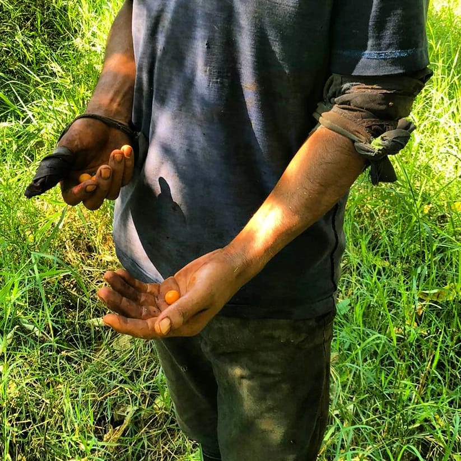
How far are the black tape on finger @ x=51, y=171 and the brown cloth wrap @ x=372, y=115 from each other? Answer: around 44.3 centimetres
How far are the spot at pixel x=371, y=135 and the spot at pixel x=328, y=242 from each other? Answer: around 19.6 centimetres
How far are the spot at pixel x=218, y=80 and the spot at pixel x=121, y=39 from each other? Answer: around 25.9 centimetres
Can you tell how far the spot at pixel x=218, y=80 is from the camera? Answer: around 104.3 centimetres
